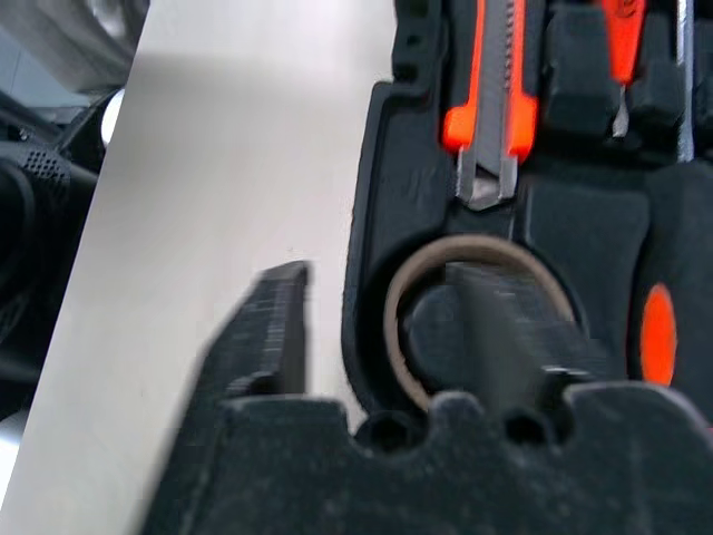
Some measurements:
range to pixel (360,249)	13 centimetres.
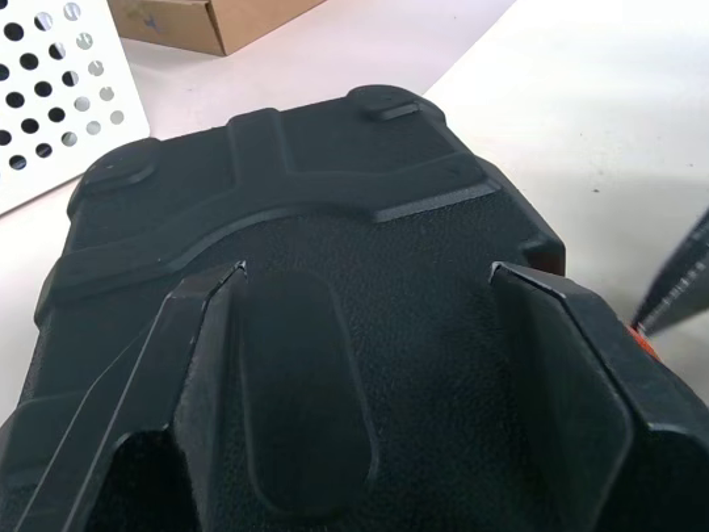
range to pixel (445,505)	8 centimetres.
